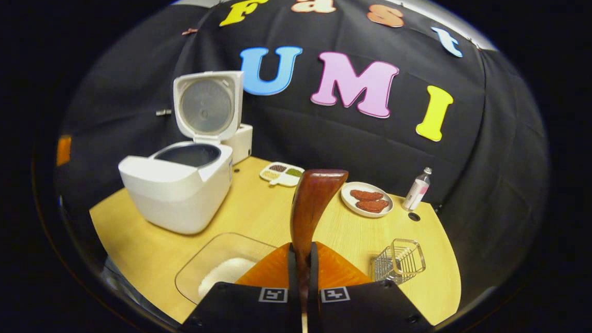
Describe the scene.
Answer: A gripper holds a reddish-brown wooden utensil over a light wooden table. On the table are an open white appliance, a clear container with something white in it, a plate of reddish-brown food, a bottle and a wire basket. Behind it, colourful letters hang on a dark cloth.
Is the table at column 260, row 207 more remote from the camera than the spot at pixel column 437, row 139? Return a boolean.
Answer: False
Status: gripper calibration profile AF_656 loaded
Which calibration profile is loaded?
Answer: The loaded calibration profile is AF_656.
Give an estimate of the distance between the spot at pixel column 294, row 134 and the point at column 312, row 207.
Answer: 70.7 cm.
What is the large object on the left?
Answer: It is a white rice cooker with its lid open.
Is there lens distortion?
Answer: Yes, strong fisheye distortion.
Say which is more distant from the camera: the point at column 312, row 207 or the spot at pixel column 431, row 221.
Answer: The spot at pixel column 431, row 221.
